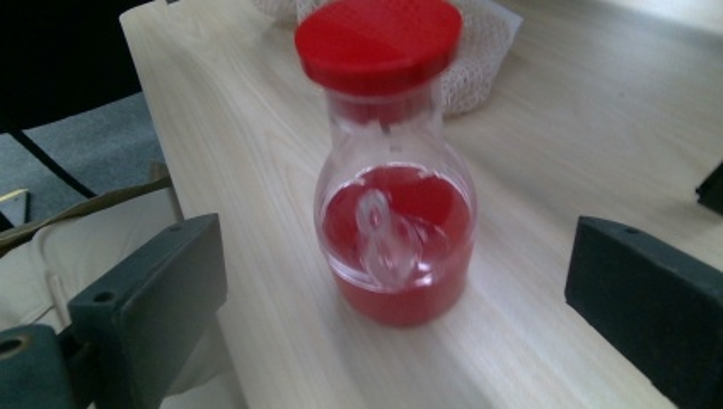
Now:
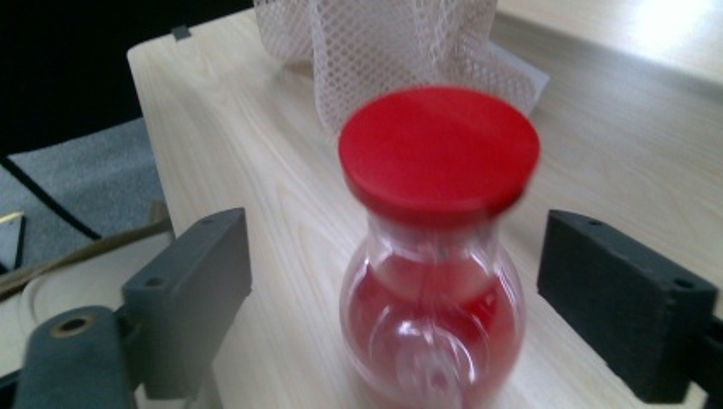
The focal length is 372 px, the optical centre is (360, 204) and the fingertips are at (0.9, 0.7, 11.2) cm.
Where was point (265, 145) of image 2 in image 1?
[254, 96]
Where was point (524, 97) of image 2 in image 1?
[498, 40]
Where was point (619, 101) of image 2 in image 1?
[600, 48]
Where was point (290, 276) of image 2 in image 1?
[277, 208]
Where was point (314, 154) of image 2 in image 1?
[301, 103]
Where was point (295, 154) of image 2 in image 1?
[283, 103]
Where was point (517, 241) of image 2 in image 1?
[488, 173]
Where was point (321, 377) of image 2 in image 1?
[303, 288]
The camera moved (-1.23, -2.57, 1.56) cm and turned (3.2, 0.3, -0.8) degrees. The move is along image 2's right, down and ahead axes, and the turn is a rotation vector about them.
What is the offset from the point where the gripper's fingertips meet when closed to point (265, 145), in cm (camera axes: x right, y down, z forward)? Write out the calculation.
Match in image 1: (254, 96)
Lens distortion: small
With the camera's turn undone = (254, 96) rotated by (-3.2, -0.3, 0.8) degrees = (255, 117)
Disparity in y = 117 − 145 = -28 px
Pixels from centre = 117 − 204 = -87 px
Depth = (focal length × move down − pixels from centre × move ahead) / disparity = (372 × (-2.57) − (-87) × 1.56) / (-28) = (-956.04 − (-135.72)) / (-28) = -820.32 / (-28) = 29.3 cm
Right of the camera = (x − centre x) × depth / focal length = (265 − 360) × 29.3 / 372 = -7.5 cm
Down from the camera = (y − centre y) × depth / focal length = (145 − 204) × 29.3 / 372 = -4.6 cm
From the fingertips = (right, down, depth) − fingertips = (-7.5, -4.6, 29.3) − (0.9, 0.7, 11.2) = (-8.4, -5.3, 18.1) cm
Would closing now pinch that exact spot? no
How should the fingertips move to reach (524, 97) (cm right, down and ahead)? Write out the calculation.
Match in image 1: (498, 40)
Lens distortion: small
With the camera's turn undone = (498, 40) rotated by (-3.2, -0.3, 0.8) degrees = (495, 66)
Disparity in y = 66 − 97 = -31 px
Pixels from centre = 66 − 204 = -138 px
Depth = (focal length × move down − pixels from centre × move ahead) / disparity = (372 × (-2.57) − (-138) × 1.56) / (-31) = (-956.04 − (-215.28)) / (-31) = -740.76 / (-31) = 23.9 cm
Right of the camera = (x − centre x) × depth / focal length = (524 − 360) × 23.9 / 372 = 10.5 cm
Down from the camera = (y − centre y) × depth / focal length = (97 − 204) × 23.9 / 372 = -6.9 cm
From the fingertips = (right, down, depth) − fingertips = (10.5, -6.9, 23.9) − (0.9, 0.7, 11.2) = (9.6, -7.6, 12.7) cm
Would closing now pinch that exact spot? no
